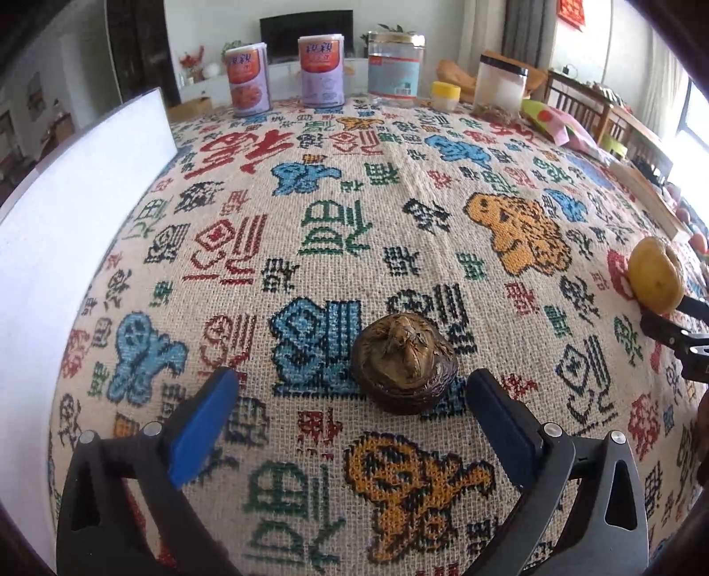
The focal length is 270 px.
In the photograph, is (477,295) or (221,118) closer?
(477,295)

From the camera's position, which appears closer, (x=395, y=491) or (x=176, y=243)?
(x=395, y=491)

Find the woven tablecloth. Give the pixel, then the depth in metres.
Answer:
[377, 186], 0.199 metres

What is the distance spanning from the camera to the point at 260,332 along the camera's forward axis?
126mm

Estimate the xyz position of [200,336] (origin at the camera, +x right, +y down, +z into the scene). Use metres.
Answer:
(-0.077, 0.022, 0.123)

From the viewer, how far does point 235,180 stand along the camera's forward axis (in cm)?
21.1

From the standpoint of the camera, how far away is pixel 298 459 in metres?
0.092

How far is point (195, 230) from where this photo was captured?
17.2 centimetres

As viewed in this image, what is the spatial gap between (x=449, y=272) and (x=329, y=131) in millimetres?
230

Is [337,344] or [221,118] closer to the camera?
[337,344]

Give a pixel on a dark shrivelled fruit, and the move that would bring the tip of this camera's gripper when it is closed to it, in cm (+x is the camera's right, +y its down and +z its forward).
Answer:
[404, 362], offset (1.9, -1.1, -4.0)

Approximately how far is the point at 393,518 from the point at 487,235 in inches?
6.79

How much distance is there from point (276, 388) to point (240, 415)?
2.0 centimetres

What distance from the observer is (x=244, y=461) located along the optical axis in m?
0.090

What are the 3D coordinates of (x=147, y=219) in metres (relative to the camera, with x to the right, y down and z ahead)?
(-0.181, -0.066, 0.187)

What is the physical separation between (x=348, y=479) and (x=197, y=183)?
26.1 cm

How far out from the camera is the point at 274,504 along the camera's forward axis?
8.0 cm

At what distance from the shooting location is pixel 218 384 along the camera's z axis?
8.7 centimetres

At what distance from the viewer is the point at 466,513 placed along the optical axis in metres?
0.075
